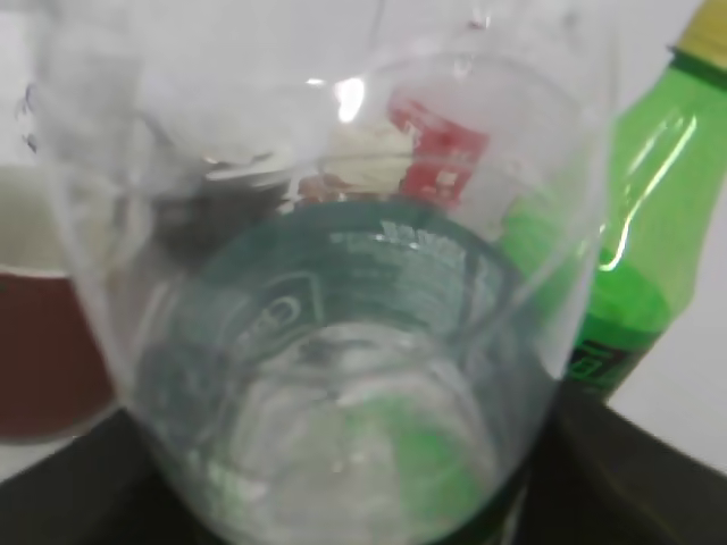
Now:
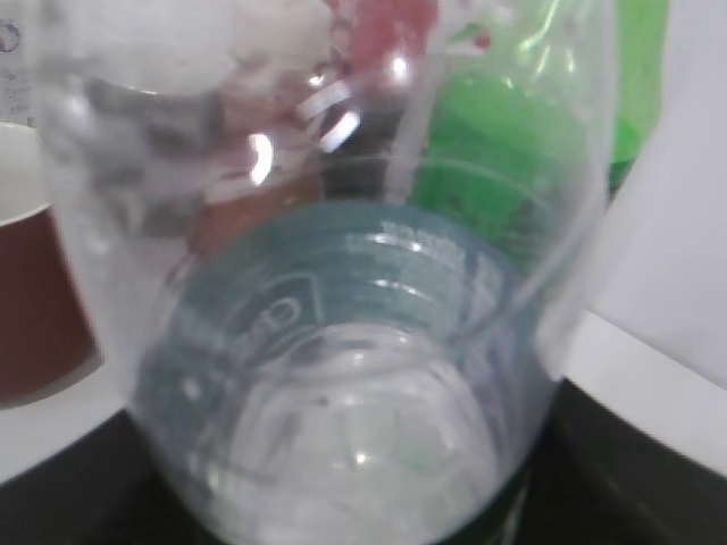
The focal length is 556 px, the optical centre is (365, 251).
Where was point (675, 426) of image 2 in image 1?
out of view
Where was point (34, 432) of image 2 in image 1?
hidden
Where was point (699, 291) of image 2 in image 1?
[703, 435]
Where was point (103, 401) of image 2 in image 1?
hidden
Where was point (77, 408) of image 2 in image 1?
hidden
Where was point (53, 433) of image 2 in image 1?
hidden
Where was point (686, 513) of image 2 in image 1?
on the gripper
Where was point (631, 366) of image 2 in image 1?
hidden
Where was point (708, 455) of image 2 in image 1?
out of view
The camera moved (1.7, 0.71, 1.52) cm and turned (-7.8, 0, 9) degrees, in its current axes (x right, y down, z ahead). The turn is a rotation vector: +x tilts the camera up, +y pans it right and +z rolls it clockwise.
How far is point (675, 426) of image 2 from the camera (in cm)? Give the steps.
Match in image 1: out of view, so can't triangulate
Depth ≈ 27.8 cm
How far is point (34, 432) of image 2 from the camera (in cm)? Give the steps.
Match in image 1: hidden, so can't triangulate
Depth ≈ 20.8 cm
